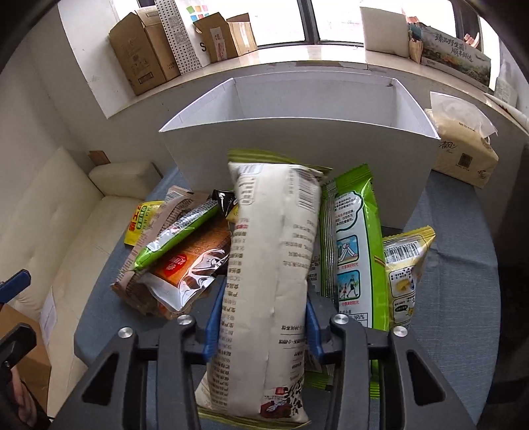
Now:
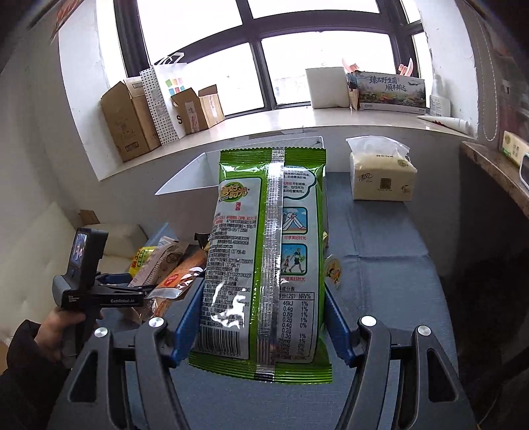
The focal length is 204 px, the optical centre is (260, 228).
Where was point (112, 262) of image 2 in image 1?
[124, 204]
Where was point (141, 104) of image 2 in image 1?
[156, 32]
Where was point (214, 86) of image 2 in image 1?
[245, 15]
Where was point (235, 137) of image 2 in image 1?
[277, 62]
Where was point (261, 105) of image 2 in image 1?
[302, 38]
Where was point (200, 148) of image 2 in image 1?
[228, 73]
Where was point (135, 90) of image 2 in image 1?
[149, 19]
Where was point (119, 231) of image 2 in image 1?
[130, 171]
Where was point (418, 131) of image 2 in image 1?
[493, 111]
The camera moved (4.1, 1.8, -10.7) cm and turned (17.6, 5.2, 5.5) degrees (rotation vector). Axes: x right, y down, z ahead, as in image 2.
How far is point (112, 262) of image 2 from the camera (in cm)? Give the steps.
Match in image 1: (124, 204)
Lens distortion: too large to triangulate
Depth by eye ~ 85.9 cm
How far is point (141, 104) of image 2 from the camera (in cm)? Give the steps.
Match in image 1: (156, 32)
Lens distortion: too large to triangulate
Depth by eye ~ 66.6 cm
